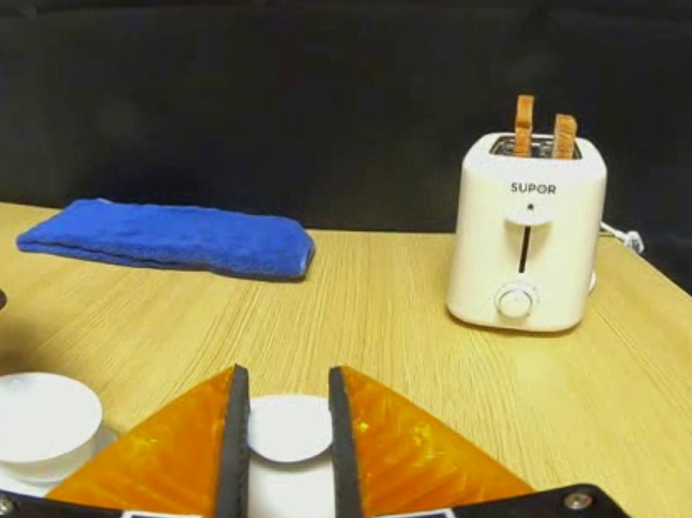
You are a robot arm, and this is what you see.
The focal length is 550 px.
### Camera-wise, the surface at <182, 14> or the surface at <195, 417>, which is closer?
surface at <195, 417>

### Estimate depth: the surface at <337, 127>. I need it in inches. Roughly is fine. Number only.
25

### Calculate the distance from the surface at <182, 14> to the surface at <104, 242>. I need it in inches. Roughly is fine. Number only.
13

### Tell me the distance from the viewpoint to the surface at <249, 60>. I need it in inches. Roughly is fine. Number only.
23

